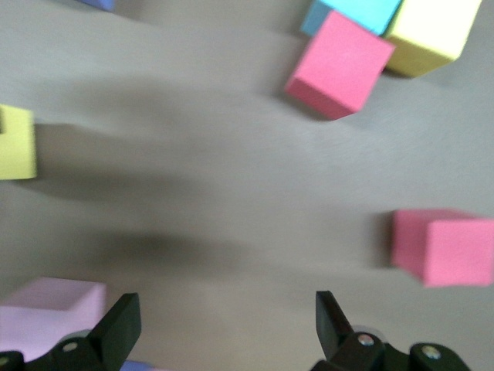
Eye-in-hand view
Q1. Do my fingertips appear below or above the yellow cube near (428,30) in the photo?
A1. below

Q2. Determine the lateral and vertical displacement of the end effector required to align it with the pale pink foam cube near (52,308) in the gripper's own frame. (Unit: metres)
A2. 0.152 left, then 0.050 down

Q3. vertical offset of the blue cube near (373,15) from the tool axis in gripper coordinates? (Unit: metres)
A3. 0.186 up

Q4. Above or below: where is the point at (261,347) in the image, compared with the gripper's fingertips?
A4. below

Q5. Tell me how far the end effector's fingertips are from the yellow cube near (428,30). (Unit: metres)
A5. 0.253

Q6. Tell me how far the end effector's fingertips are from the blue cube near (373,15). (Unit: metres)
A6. 0.234

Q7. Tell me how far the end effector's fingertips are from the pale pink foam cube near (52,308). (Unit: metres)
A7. 0.177

